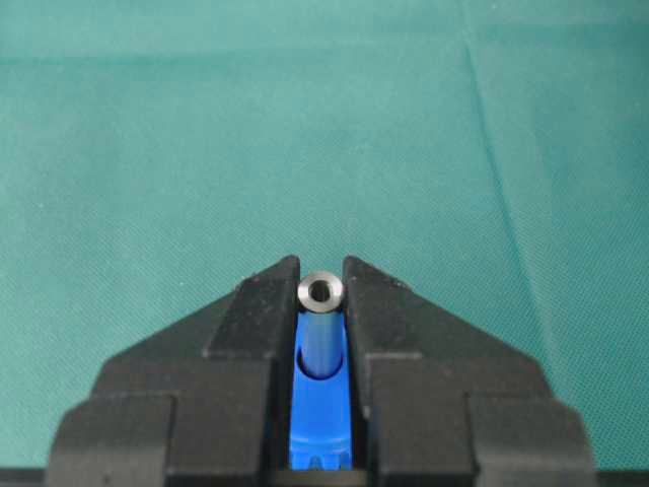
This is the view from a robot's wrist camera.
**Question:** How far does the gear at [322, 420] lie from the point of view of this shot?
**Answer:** 18.3 centimetres from the camera.

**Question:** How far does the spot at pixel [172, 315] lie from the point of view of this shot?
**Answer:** 24.5 centimetres from the camera.

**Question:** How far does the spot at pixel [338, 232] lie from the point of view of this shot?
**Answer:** 26.1 centimetres from the camera.

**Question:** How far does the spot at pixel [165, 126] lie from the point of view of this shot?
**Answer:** 28.2 centimetres from the camera.

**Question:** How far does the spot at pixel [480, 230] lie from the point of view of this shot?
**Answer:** 26.2 centimetres from the camera.

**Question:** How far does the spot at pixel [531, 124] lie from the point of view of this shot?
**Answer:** 28.5 centimetres from the camera.

